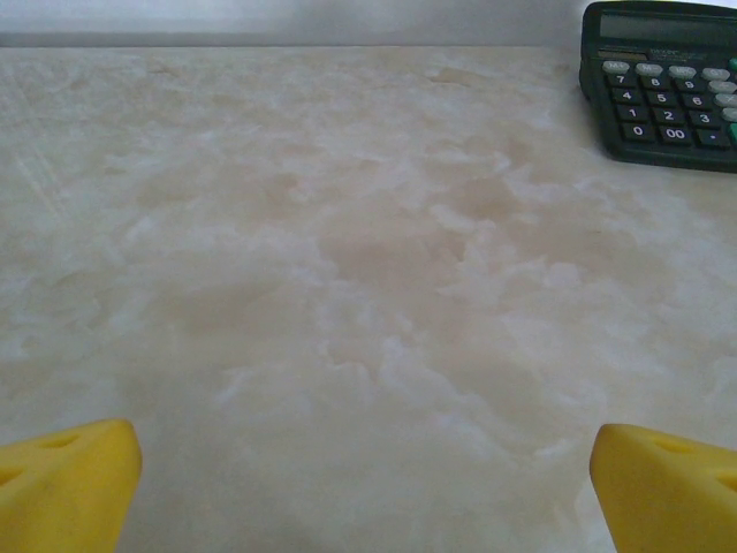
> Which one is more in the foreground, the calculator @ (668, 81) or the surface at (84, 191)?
It's the surface at (84, 191).
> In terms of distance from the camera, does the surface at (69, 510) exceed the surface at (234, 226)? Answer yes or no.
no
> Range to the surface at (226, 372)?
17.5 cm from the camera.
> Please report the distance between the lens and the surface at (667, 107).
Around 28.0 cm.
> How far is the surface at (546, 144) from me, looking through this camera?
28.2 cm, roughly.
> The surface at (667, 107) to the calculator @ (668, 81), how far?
My estimate is 3.1 cm.
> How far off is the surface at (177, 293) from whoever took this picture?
It's 20.1 cm away.
